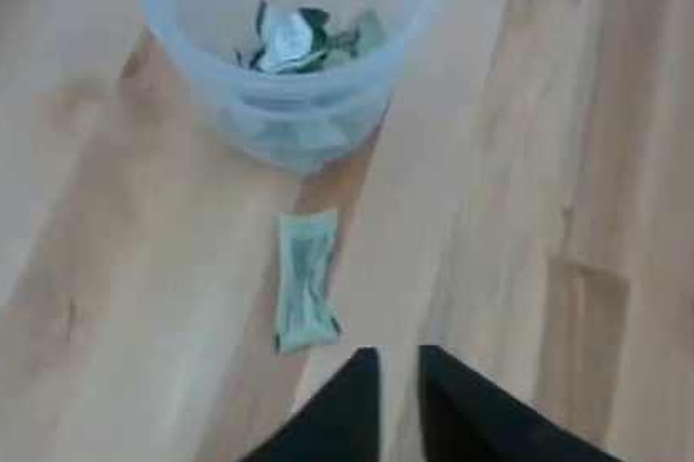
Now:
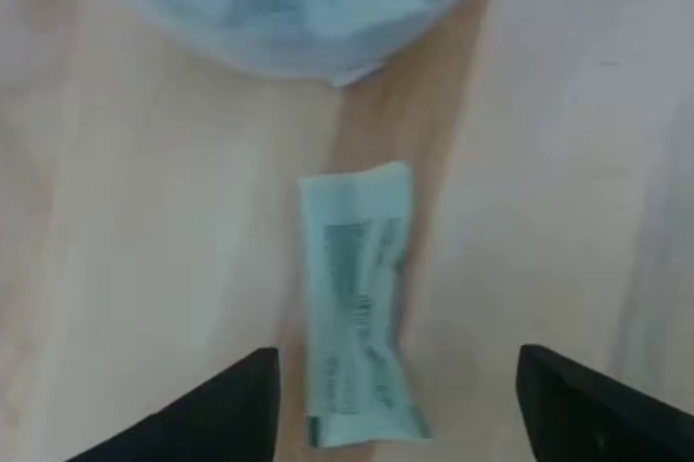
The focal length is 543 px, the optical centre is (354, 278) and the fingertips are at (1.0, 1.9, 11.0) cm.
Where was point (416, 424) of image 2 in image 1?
[333, 327]
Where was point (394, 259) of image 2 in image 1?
[326, 253]
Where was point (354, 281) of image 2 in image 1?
[306, 263]
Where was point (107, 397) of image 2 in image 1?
[155, 319]
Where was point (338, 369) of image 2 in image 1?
[293, 308]
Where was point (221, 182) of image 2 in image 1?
[237, 214]
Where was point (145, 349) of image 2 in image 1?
[183, 294]
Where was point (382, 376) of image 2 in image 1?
[317, 306]
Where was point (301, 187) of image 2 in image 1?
[279, 219]
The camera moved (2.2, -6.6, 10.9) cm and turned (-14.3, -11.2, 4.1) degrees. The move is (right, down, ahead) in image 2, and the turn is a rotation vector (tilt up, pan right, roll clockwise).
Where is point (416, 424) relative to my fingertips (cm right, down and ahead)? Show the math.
In image 1: (333, 327)
Lens distortion: small
Corrected for the turn = (333, 327) rotated by (14.3, 11.2, -4.1) degrees = (439, 188)
Parallax in y = 188 − 424 = -236 px
Pixels from centre = 188 − 278 = -90 px
Depth = (focal length × move down − pixels from centre × move ahead) / parallax = (543 × (-6.6) − (-90) × 10.9) / (-236) = (-3583.8 − (-981)) / (-236) = -2602.8 / (-236) = 11.0 cm
Right of the camera = (x − centre x) × depth / focal length = (416 − 354) × 11.0 / 543 = 1.3 cm
Down from the camera = (y − centre y) × depth / focal length = (424 − 278) × 11.0 / 543 = 3.0 cm
Offset = (right, down, depth) − fingertips = (1.3, 3.0, 11.0) − (1.0, 1.9, 11.0) = (0.3, 1.1, 0.0) cm
Would closing now pinch that exact spot? maybe
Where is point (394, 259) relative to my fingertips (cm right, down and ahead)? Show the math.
In image 1: (326, 253)
Lens distortion: small
Corrected for the turn = (326, 253) rotated by (14.3, 11.2, -4.1) degrees = (427, 110)
Parallax in y = 110 − 259 = -149 px
Pixels from centre = 110 − 278 = -168 px
Depth = (focal length × move down − pixels from centre × move ahead) / parallax = (543 × (-6.6) − (-168) × 10.9) / (-149) = (-3583.8 − (-1831.2)) / (-149) = -1752.6 / (-149) = 11.8 cm
Right of the camera = (x − centre x) × depth / focal length = (394 − 354) × 11.8 / 543 = 0.9 cm
Down from the camera = (y − centre y) × depth / focal length = (259 − 278) × 11.8 / 543 = -0.4 cm
Offset = (right, down, depth) − fingertips = (0.9, -0.4, 11.8) − (1.0, 1.9, 11.0) = (-0.1, -2.3, 0.8) cm
Would closing now pinch that exact spot? no
